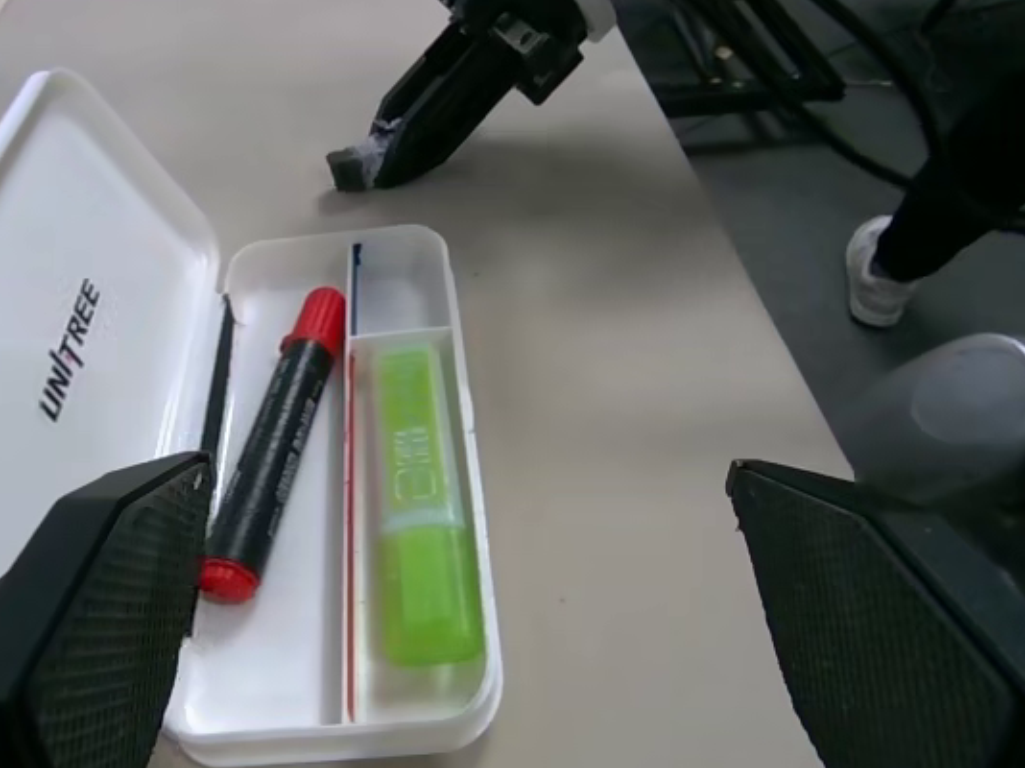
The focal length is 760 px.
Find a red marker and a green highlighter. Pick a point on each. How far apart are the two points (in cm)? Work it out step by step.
Red marker: pixel (267, 450), depth ≈ 22.4 cm
Green highlighter: pixel (421, 504), depth ≈ 20.6 cm
Difference in the image plane ≈ 4.7 cm
Depth difference = 22.4 − 20.6 = 1.8 cm
Total distance = √(difference in the image plane² + depth difference²) = √(4.7² + 1.8²) = 5.0 cm
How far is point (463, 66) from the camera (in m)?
0.296
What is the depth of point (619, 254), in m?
0.291
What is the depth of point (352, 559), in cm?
21.3
